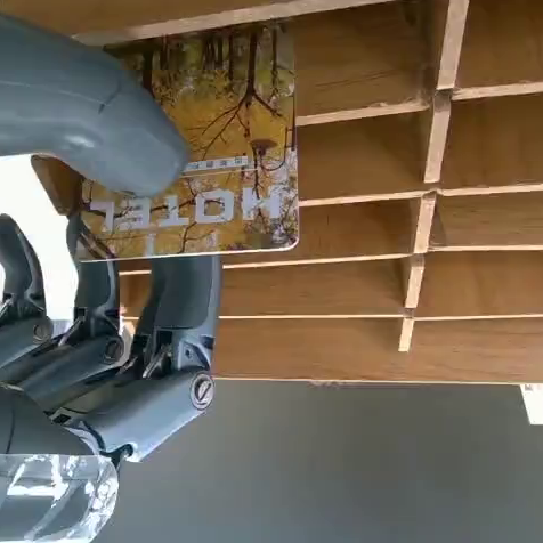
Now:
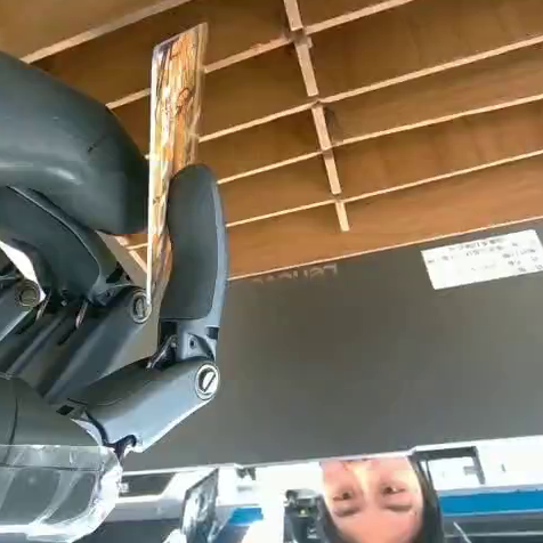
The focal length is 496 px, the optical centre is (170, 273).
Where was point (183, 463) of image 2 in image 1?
out of view
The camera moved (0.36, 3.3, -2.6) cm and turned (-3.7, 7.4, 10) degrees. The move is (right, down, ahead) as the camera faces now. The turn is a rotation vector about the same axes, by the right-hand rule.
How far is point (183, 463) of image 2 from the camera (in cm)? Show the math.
In image 1: out of view, so can't triangulate
Depth by eye ≈ 32.0 cm
